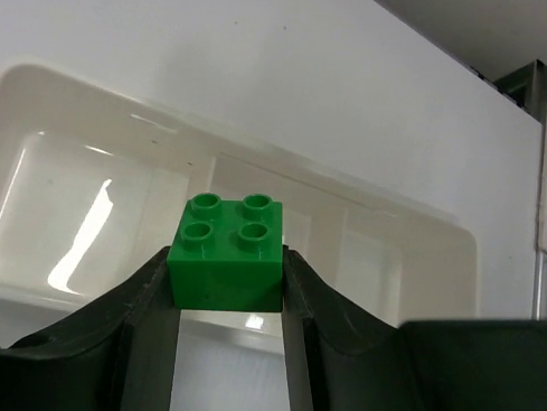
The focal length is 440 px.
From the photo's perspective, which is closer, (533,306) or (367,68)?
(367,68)

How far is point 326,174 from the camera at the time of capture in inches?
9.20

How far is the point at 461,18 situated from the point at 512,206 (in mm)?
192

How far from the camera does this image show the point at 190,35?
0.28 m

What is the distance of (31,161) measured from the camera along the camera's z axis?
0.718 ft

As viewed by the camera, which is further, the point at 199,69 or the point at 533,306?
the point at 533,306

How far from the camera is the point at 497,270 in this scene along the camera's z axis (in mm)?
376

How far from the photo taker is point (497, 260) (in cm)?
37.9

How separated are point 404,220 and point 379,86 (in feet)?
0.45

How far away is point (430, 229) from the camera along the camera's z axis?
0.28m

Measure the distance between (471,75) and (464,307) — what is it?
0.815ft

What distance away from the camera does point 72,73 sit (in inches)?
7.18

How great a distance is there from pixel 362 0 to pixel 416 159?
14.3cm

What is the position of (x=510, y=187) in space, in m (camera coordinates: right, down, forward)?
(0.217, -0.016, 0.411)

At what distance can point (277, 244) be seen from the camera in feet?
0.41

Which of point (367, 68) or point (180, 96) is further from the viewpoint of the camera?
point (367, 68)

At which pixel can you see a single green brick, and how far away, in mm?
(227, 253), 122 mm

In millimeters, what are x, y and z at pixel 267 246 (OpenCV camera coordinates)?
(-2, 12, 125)
